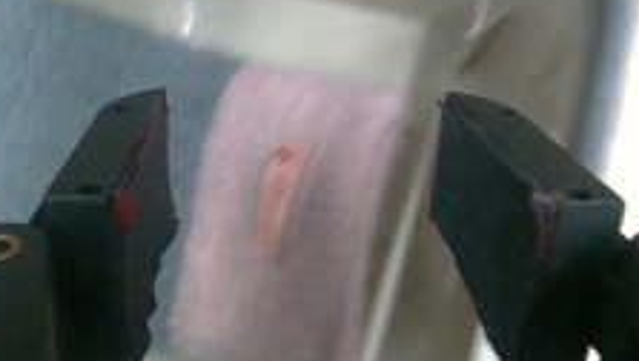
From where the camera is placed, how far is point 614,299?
0.078 meters

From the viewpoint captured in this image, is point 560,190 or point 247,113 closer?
point 560,190

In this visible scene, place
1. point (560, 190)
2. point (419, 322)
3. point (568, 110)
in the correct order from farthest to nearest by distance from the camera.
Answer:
point (419, 322) → point (568, 110) → point (560, 190)

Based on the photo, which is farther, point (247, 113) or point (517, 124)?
point (247, 113)

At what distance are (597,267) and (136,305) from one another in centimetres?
5.8

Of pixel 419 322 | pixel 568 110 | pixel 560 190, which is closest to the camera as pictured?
pixel 560 190

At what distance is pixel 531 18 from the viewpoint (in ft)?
0.543

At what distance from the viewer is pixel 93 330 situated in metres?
0.077

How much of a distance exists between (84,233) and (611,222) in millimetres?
62

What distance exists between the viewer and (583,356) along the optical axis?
0.085 metres

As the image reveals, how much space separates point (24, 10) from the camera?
0.199 m

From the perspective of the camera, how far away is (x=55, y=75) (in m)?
0.198

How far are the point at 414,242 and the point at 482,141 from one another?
0.111m

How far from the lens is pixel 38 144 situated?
0.636 feet

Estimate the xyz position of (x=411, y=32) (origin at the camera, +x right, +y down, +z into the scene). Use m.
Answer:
(0.030, -0.050, 0.210)

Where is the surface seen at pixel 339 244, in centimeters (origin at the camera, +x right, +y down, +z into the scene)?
(0.5, 1.9, 19.2)

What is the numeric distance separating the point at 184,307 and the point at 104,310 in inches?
4.31

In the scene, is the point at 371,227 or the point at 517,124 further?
the point at 371,227

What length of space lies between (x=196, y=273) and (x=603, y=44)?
0.401ft

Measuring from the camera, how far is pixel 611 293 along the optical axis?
3.08 inches

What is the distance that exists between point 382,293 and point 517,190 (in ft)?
0.395

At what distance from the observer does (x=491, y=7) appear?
0.601ft

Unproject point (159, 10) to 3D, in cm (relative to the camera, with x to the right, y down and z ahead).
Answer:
(-5.8, -6.1, 21.3)
